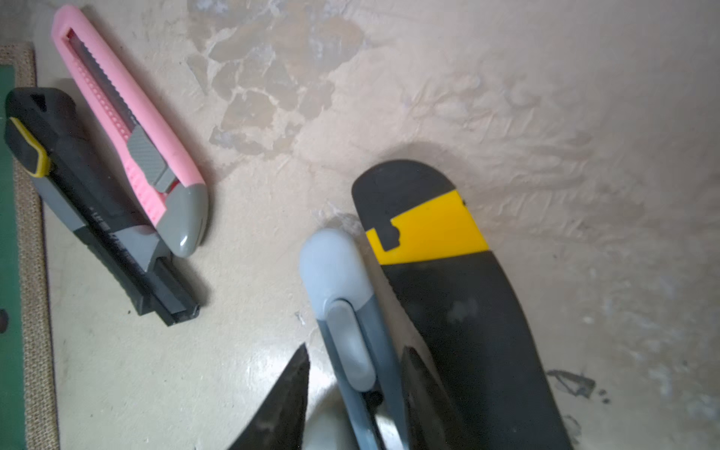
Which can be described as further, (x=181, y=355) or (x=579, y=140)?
(x=181, y=355)

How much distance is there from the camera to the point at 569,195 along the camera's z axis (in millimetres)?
97

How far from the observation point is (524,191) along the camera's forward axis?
0.329 ft

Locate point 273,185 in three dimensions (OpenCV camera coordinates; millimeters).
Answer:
(-40, -17, 125)

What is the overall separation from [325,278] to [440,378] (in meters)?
0.057

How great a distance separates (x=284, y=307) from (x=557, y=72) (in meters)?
0.148

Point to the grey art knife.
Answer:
[350, 312]

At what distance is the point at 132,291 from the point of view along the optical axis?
0.126 meters

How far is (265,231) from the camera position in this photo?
125mm

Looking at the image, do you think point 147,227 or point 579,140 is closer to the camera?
point 579,140

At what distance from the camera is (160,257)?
0.129m

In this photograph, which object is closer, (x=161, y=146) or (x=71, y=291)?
(x=161, y=146)

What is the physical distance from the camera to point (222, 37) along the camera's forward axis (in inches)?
5.24

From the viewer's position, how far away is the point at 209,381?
130mm

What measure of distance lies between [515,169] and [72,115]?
230 millimetres

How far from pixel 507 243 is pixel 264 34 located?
0.480ft

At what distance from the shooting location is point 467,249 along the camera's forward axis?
0.302ft

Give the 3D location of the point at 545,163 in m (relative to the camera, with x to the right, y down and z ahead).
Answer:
(0.074, -0.021, 0.099)
